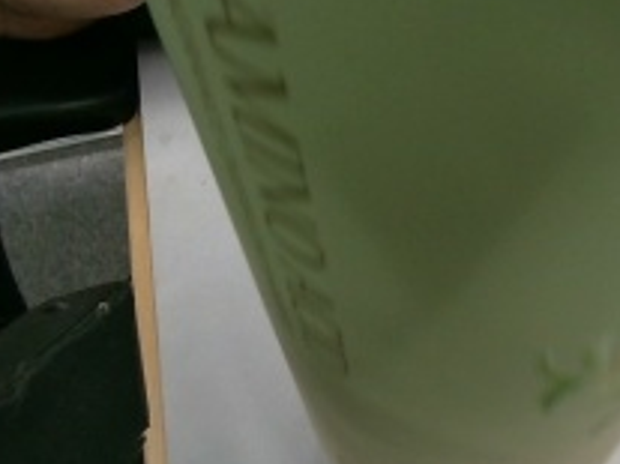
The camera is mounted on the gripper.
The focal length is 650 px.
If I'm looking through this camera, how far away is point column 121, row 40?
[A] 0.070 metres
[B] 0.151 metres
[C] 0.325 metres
[C]

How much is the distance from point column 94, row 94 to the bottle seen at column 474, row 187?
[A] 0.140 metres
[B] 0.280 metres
[B]

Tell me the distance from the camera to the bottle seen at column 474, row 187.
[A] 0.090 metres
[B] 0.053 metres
[B]

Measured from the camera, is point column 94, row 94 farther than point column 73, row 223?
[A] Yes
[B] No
[B]

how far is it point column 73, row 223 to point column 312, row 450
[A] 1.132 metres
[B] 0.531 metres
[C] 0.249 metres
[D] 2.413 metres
[A]

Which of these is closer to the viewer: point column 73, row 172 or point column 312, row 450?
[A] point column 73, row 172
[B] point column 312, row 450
[B]

